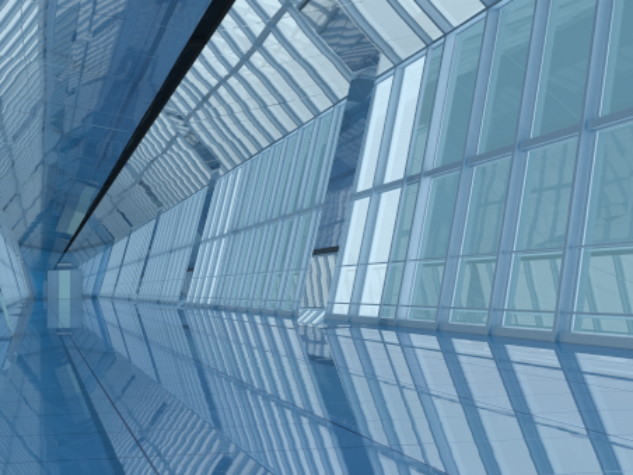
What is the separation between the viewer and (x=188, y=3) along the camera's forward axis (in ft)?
42.6

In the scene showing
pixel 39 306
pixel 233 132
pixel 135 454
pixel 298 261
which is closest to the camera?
pixel 135 454

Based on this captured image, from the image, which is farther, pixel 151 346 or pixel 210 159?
pixel 210 159

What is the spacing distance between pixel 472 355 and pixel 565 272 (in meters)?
2.47

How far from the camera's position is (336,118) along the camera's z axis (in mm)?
27887

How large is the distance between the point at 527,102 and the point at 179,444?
1110 centimetres

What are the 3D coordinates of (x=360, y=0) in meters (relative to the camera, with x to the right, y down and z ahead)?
(0.59, -2.83, 14.75)

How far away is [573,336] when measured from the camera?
44.2 ft

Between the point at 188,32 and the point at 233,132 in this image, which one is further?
the point at 233,132

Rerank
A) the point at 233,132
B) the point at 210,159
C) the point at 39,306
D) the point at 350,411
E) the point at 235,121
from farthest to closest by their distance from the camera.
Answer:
the point at 39,306 → the point at 210,159 → the point at 233,132 → the point at 235,121 → the point at 350,411

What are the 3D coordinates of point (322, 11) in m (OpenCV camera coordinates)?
(0.13, -2.72, 14.90)

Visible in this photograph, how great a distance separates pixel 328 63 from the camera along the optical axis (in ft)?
66.0

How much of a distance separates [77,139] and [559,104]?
15.9m

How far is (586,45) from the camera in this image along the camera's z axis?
3730 centimetres

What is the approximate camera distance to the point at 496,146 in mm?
36401

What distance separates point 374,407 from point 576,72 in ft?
102

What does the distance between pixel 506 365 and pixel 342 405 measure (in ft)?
10.9

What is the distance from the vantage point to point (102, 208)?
4784cm

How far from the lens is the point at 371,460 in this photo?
520 centimetres

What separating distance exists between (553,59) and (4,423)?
106 ft

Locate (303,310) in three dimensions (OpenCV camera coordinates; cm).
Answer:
(-25, 114, 2156)

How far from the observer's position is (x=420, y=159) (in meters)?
39.0

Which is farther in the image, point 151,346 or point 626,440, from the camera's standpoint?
point 151,346
